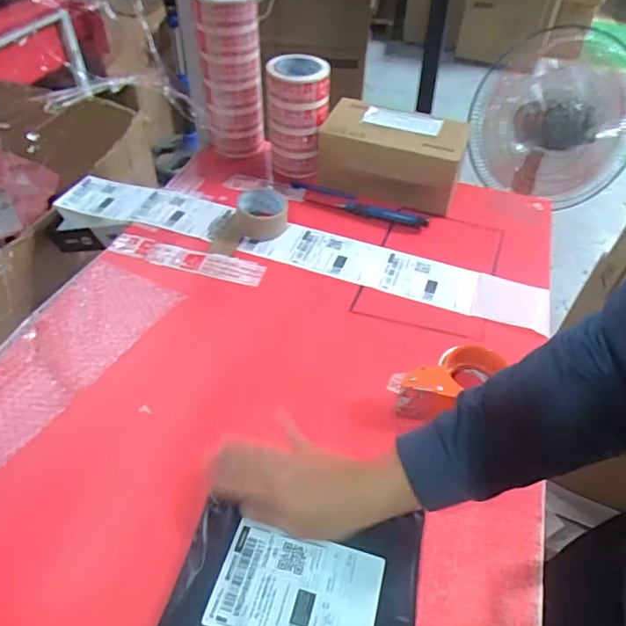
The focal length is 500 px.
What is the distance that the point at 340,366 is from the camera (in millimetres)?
682

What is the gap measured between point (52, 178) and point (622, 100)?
1.638m

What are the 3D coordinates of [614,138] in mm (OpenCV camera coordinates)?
(798, -462, 1302)

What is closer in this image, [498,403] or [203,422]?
[498,403]

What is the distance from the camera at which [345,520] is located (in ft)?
1.485

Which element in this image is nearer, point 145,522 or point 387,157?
point 145,522

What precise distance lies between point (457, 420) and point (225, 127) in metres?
0.788

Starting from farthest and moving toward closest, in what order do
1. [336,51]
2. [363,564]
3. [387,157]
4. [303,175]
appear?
[336,51]
[303,175]
[387,157]
[363,564]

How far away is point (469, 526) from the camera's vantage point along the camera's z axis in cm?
53.3

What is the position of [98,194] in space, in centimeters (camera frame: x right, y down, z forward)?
(-40.1, -22.1, 94.8)

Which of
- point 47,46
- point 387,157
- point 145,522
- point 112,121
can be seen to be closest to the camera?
point 145,522

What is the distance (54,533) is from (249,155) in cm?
76.7

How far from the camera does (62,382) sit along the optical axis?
647 millimetres

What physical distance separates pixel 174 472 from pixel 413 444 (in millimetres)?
287

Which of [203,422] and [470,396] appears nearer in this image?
[470,396]

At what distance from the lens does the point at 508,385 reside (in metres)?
0.409

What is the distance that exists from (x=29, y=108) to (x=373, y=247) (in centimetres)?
110.9

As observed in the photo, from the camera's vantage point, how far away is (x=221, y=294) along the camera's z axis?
76.6 centimetres

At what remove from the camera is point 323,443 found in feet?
1.971

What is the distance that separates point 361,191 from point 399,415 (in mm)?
474

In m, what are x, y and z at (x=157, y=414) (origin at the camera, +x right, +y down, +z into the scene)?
(-0.191, 0.125, 0.620)

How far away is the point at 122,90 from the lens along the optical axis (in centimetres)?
209.2

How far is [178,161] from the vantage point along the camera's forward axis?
96.58 inches
